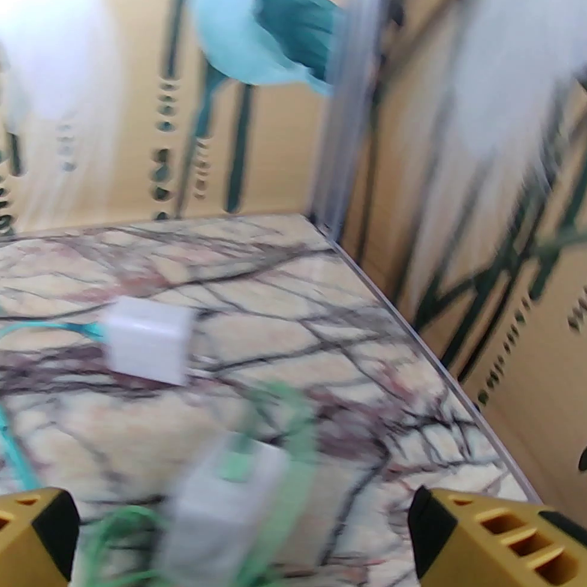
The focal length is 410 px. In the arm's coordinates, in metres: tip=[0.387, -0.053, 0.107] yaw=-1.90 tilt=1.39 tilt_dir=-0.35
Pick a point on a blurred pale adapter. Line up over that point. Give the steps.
Blurred pale adapter: at (228, 505)
Spot straight below the gripper: (237, 541)
Offset right in the picture ≈ -0.004 m
Offset up in the picture ≈ 0.012 m
Picture right, in the arm's axes = (cos(yaw), sin(yaw)) = (cos(-1.90), sin(-1.90)) = (-0.323, -0.946)
Picture up, in the arm's axes = (-sin(yaw), cos(yaw)) = (0.946, -0.323)
Move = offset right · picture right + offset up · picture up = -0.004 · (-0.323, -0.946) + 0.012 · (0.946, -0.323) = (0.013, 0.000) m
Goal = tip + move = (0.387, -0.053) + (0.013, 0.000) = (0.400, -0.053) m
Length of the move = √(0.013² + 0.000²) = 0.013 m
Lined up before the move (within 0.02 m)? 0.013 < 0.02, so yes
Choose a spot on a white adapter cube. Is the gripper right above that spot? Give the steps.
White adapter cube: at (148, 341)
Spot straight below the gripper: (237, 541)
Offset right in the picture ≈ -0.053 m
Offset up in the picture ≈ 0.127 m
Picture right, in the arm's axes = (cos(yaw), sin(yaw)) = (cos(-1.90), sin(-1.90)) = (-0.323, -0.946)
Picture up, in the arm's axes = (-sin(yaw), cos(yaw)) = (0.946, -0.323)
Move = offset right · picture right + offset up · picture up = -0.053 · (-0.323, -0.946) + 0.127 · (0.946, -0.323) = (0.137, 0.009) m
Goal = tip + move = (0.387, -0.053) + (0.137, 0.009) = (0.524, -0.044) m
Length of the move = √(0.137² + 0.009²) = 0.137 m
Lined up (within 0.02 m)? 0.137 ≥ 0.02, so no
